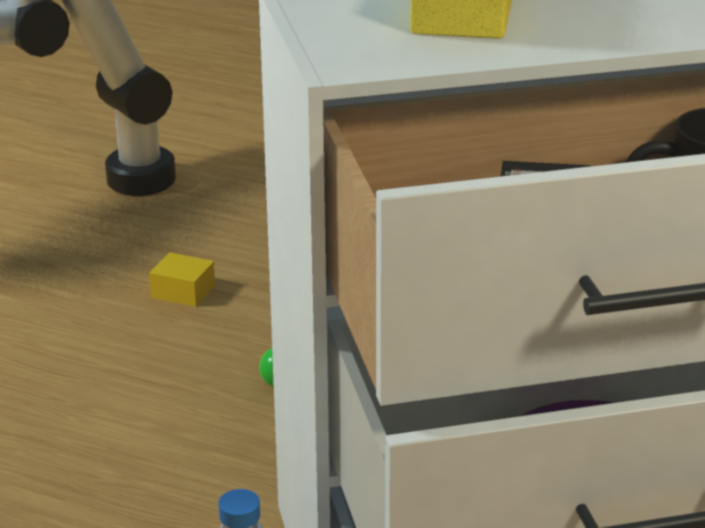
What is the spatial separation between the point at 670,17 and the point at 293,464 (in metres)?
0.480

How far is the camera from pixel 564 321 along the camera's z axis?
3.282 feet

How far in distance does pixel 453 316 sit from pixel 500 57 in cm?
20.7

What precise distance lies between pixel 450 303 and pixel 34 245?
1.005 meters

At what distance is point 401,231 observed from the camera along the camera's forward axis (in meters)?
0.940

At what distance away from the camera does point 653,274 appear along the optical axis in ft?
3.274

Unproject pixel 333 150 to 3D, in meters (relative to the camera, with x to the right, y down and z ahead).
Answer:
(-0.013, -0.077, 1.066)

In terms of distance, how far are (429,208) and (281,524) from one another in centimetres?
56.6

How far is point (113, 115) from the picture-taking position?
86.50 inches

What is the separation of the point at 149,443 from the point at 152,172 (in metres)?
0.530

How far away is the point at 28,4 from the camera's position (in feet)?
5.950

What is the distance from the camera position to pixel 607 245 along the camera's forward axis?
0.979 m

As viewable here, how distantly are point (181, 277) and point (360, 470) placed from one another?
2.226ft

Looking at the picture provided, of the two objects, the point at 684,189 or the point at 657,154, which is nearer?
the point at 684,189

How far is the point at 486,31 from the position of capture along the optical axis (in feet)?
3.637

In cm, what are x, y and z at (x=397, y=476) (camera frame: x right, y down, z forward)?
(2.8, 13.5, 99.9)

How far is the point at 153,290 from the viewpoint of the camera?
5.781ft

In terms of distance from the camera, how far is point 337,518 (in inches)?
48.32

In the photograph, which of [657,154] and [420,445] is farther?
[657,154]

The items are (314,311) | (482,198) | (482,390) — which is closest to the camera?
(482,198)

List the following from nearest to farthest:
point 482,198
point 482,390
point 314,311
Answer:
point 482,198, point 482,390, point 314,311

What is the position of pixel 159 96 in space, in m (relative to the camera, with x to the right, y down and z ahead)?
(-0.238, -0.207, 1.938)
